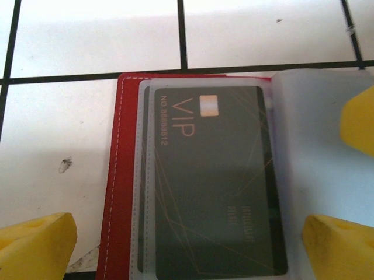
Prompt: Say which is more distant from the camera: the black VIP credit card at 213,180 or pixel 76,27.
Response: The more distant is pixel 76,27.

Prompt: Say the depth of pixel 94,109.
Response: I'd say 12.3 centimeters.

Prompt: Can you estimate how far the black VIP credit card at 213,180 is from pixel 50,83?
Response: The distance is about 10.3 centimeters.

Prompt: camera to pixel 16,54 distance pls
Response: I'd say 13.2 centimeters.

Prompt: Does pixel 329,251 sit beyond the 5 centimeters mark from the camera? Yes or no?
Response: Yes

